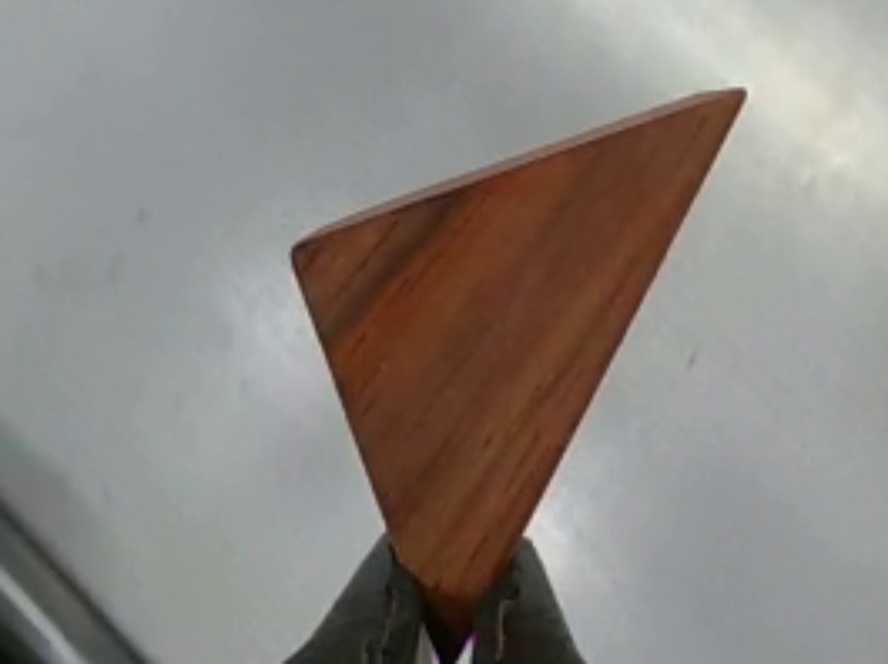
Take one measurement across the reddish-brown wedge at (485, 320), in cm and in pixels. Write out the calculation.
Real size ≈ 2.9 cm
Endpoints: (317, 234), (598, 378)
Apparent size = √((598 − 317)² + (378 − 234)²) = 316 px
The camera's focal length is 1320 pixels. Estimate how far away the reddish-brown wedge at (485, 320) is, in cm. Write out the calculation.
Depth = focal length × real size / apparent size = 1320 × 2.9 / 316 = 12.1 cm
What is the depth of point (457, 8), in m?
0.35
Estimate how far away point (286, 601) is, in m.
0.36
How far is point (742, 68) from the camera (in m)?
0.33
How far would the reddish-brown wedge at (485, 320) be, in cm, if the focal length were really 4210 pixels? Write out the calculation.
Depth = focal length × real size / apparent size = 4210 × 2.9 / 316 = 38.6 cm
